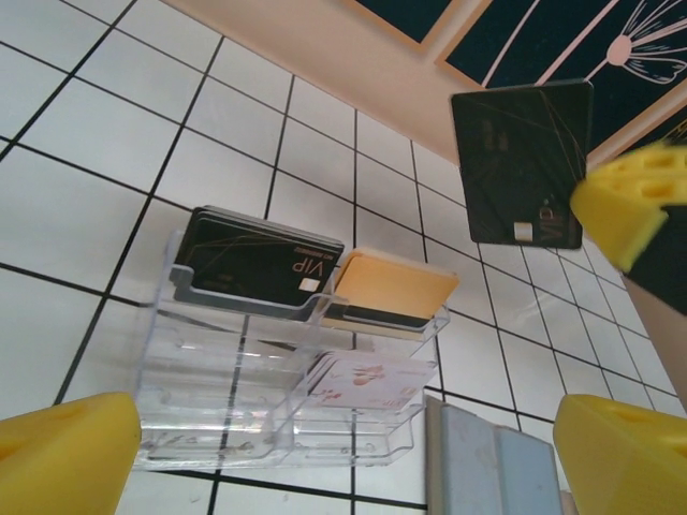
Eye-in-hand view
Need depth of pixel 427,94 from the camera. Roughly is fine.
24 in
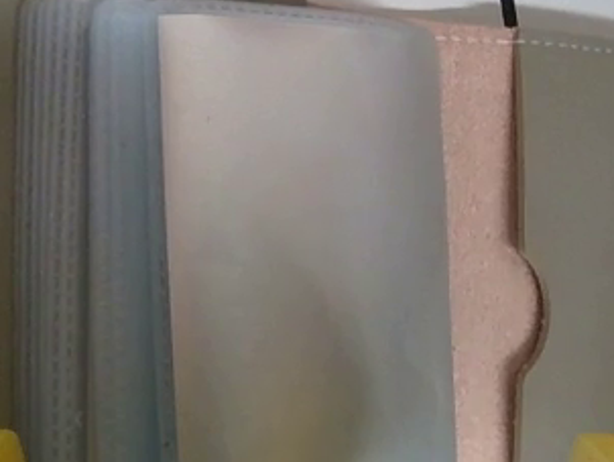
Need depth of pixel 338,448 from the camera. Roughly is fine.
4 in
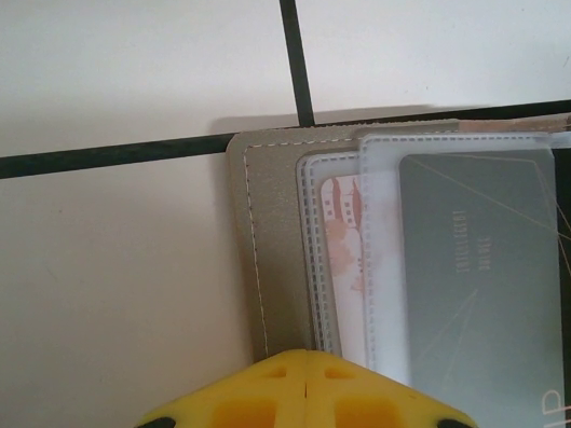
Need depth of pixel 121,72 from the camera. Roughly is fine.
3 in
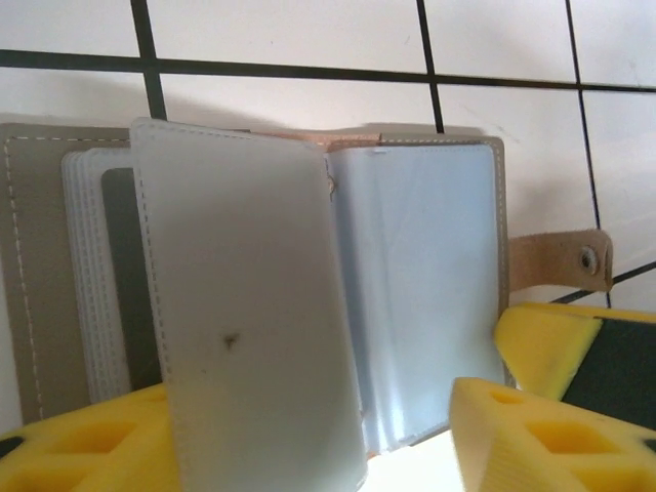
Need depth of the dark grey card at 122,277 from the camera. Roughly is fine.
4 in
